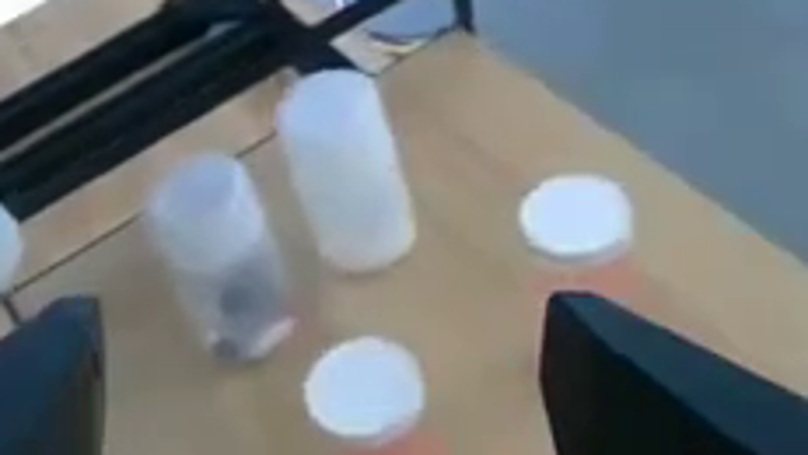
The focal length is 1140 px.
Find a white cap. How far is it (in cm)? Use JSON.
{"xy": [365, 383], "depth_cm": 25.8}
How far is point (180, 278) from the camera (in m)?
0.332
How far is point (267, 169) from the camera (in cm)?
40.9
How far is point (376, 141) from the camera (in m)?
0.330
